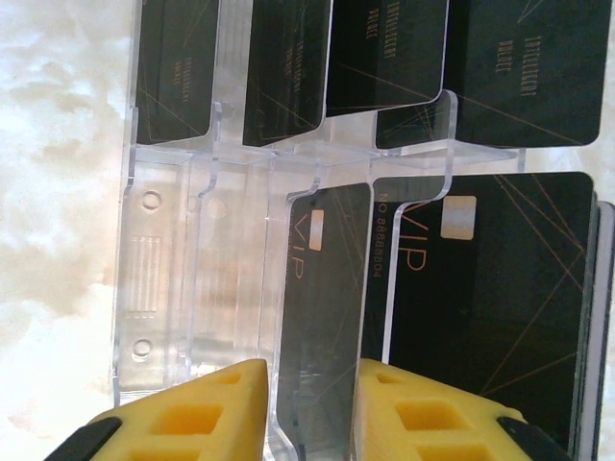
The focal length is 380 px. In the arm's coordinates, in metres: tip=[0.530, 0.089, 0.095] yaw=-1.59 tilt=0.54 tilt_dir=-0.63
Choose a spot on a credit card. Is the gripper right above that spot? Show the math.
Credit card: pixel (289, 36)
Where the gripper would land: (295, 360)
Offset right in the image ≈ 0.003 m
Offset up in the image ≈ 0.096 m
Image right, in the arm's axes = (cos(yaw), sin(yaw)) = (cos(-1.59), sin(-1.59)) = (-0.019, -1.000)
Image up, in the arm's axes = (-sin(yaw), cos(yaw)) = (1.000, -0.019)
Move = offset right × image right + offset up × image up = 0.003 × (-0.019, -1.000) + 0.096 × (1.000, -0.019) = (0.096, -0.005) m
Target = tip + move = (0.530, 0.089) + (0.096, -0.005) = (0.626, 0.084) m
Length of the move = √(0.096² + (-0.005)²) = 0.096 m
Lined up (within 0.02 m)? 0.096 ≥ 0.02, so no
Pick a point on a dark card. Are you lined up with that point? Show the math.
Dark card: pixel (178, 29)
Where the gripper would land: (295, 360)
Offset right in the image ≈ -0.030 m
Offset up in the image ≈ 0.105 m
Image right, in the arm's axes = (cos(yaw), sin(yaw)) = (cos(-1.59), sin(-1.59)) = (-0.019, -1.000)
Image up, in the arm's axes = (-sin(yaw), cos(yaw)) = (1.000, -0.019)
Move = offset right × image right + offset up × image up = -0.030 × (-0.019, -1.000) + 0.105 × (1.000, -0.019) = (0.106, 0.028) m
Target = tip + move = (0.530, 0.089) + (0.106, 0.028) = (0.636, 0.117) m
Length of the move = √(0.106² + 0.028²) = 0.110 m
Lined up (within 0.02 m)? 0.110 ≥ 0.02, so no
